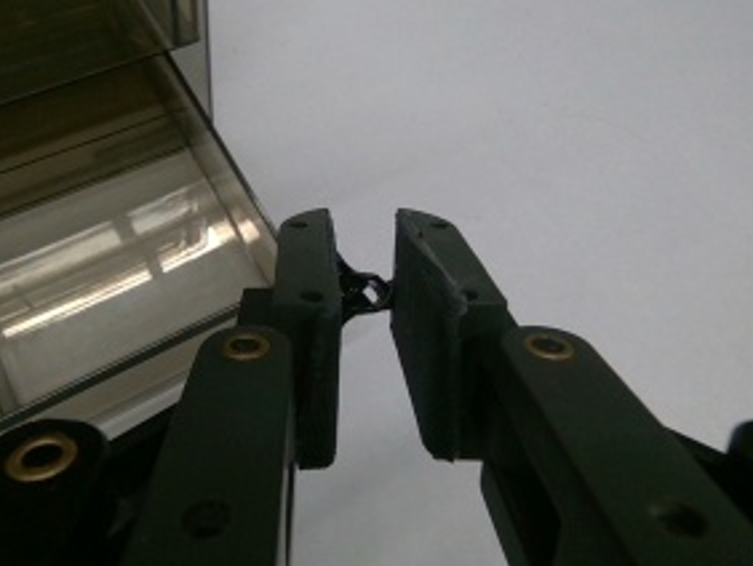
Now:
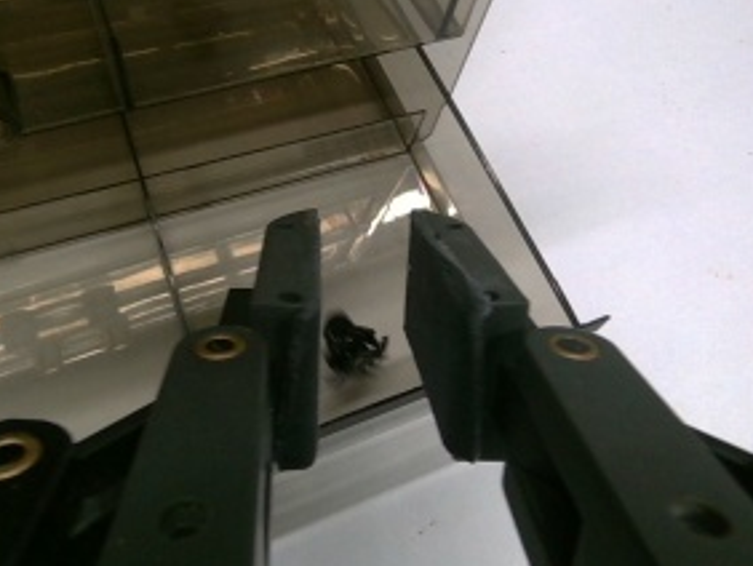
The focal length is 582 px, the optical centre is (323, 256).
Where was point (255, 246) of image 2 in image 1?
[49, 247]
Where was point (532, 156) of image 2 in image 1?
[307, 134]
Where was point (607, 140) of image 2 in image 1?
[375, 112]
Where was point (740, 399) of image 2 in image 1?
hidden
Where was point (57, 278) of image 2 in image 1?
out of view
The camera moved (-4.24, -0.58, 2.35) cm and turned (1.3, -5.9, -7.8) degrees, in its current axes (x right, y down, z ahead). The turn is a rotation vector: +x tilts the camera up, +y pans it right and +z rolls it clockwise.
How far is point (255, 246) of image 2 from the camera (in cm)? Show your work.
In image 1: (49, 247)
Lens distortion: small
Without the rotation = (49, 247) rotated by (-1.3, 5.9, 7.8) degrees = (122, 229)
Parallax in x = 122 - 255 = -133 px
Pixels from centre = 122 - 323 = -201 px
Depth = (focal length * move right - pixels from centre * move ahead) / parallax = (582 * (-4.24) - (-201) * 2.35) / (-133) = (-2467.68 - (-472.35)) / (-133) = -1995.33 / (-133) = 15.0 cm
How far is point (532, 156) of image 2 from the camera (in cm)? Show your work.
In image 1: (307, 134)
Lens distortion: small
Without the rotation = (307, 134) rotated by (-1.3, 5.9, 7.8) degrees = (383, 150)
Parallax in x = 383 - 532 = -149 px
Pixels from centre = 383 - 323 = 60 px
Depth = (focal length * move right - pixels from centre * move ahead) / parallax = (582 * (-4.24) - 60 * 2.35) / (-149) = (-2467.68 - 141) / (-149) = -2608.68 / (-149) = 17.5 cm
